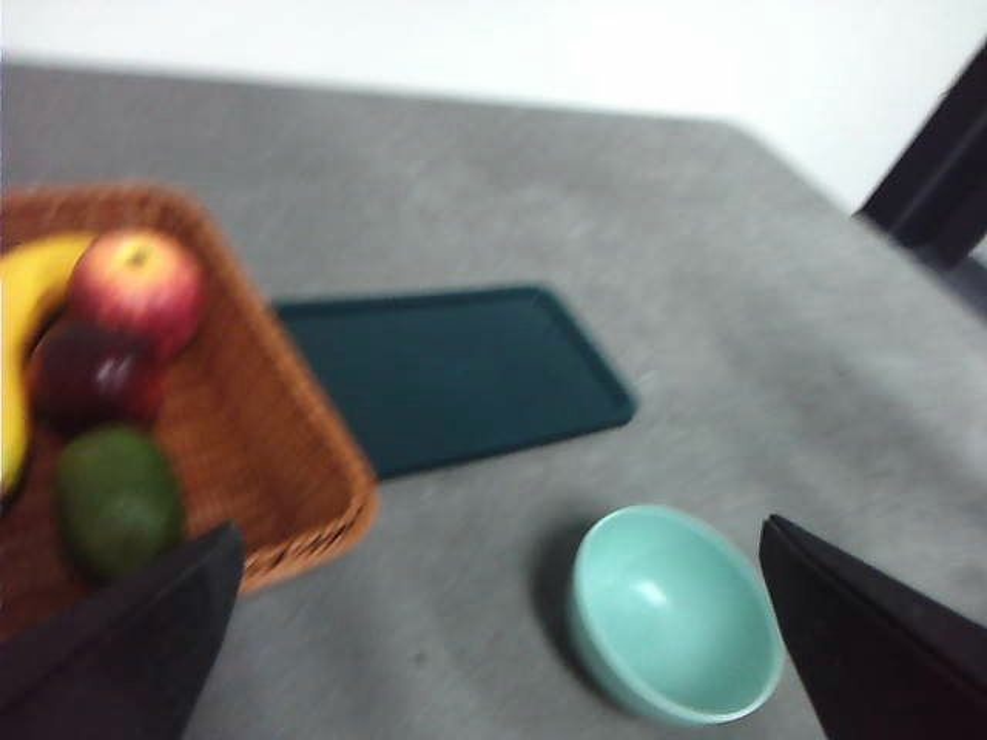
For someone behind the camera facing the same way, is the brown wicker basket at (262, 450) on their right-hand side?
No.
Is a rightward sweep from the image centre the one that risks meeting the banana at (36, 270)?
No.
If you cut the picture in two and binned the half with the banana at (36, 270), which half, right or left, did you bin?
Left.
